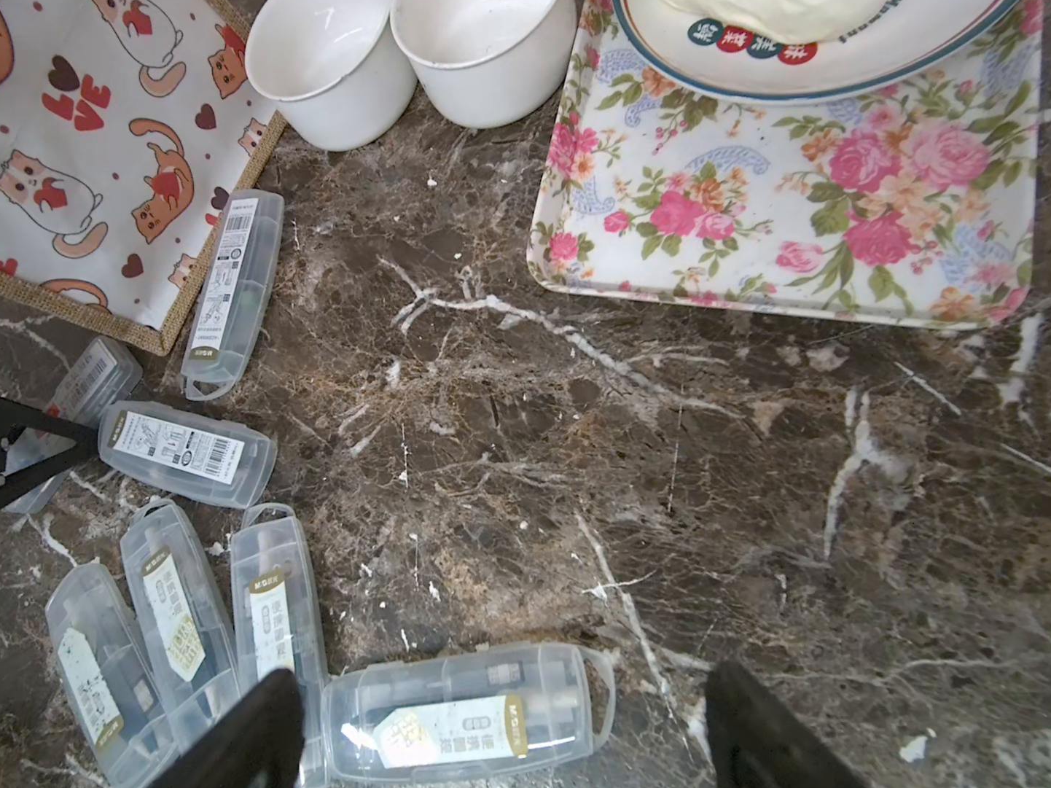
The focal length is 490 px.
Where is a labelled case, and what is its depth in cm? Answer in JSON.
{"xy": [100, 652], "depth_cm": 28.5}
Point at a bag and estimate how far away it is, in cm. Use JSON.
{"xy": [95, 130], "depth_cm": 27.9}
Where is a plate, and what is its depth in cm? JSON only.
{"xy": [736, 65], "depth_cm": 26.0}
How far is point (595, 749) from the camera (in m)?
0.21
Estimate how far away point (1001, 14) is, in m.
0.21
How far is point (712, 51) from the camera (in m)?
0.27
